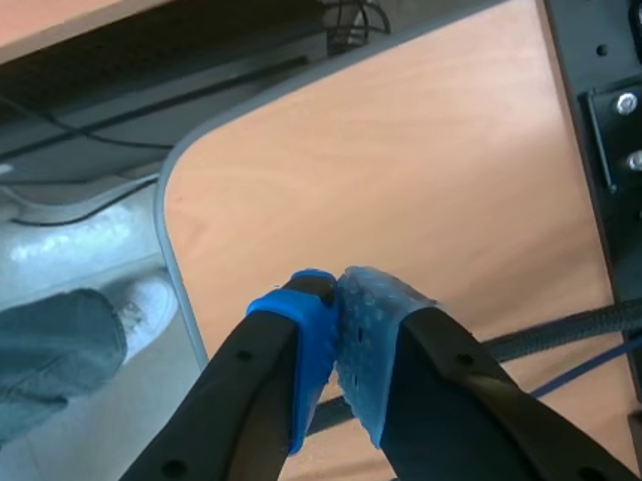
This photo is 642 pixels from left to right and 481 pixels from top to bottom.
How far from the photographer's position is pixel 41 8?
1.145ft

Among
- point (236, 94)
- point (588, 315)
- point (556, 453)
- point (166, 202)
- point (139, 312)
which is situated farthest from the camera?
point (139, 312)

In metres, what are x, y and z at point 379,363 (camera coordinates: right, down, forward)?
(0.011, 0.023, 0.108)

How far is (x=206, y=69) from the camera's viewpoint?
0.52m

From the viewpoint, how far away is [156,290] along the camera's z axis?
3.463ft

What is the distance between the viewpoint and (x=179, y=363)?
1.09 meters

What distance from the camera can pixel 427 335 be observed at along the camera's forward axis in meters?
0.10

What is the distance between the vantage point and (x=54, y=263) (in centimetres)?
109.9

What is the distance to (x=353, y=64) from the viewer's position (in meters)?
0.33

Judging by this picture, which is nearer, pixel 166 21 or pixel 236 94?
pixel 166 21

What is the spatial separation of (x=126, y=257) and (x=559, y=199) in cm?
91.4

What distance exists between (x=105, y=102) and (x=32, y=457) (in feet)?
2.95

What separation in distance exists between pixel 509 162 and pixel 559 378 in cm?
12.8

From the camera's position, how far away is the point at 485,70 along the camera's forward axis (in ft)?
1.08

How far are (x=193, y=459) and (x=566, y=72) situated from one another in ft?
1.05

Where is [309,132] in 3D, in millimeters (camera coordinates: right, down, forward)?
(-7, -61, 335)

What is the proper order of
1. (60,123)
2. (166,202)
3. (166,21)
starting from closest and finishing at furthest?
(166,202) < (166,21) < (60,123)

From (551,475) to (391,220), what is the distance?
276mm

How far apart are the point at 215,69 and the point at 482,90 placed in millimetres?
278

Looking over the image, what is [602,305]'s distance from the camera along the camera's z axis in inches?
13.38

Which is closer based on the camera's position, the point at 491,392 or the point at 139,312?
the point at 491,392

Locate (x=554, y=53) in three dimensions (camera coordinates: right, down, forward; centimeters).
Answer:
(12.6, -10.1, 33.0)
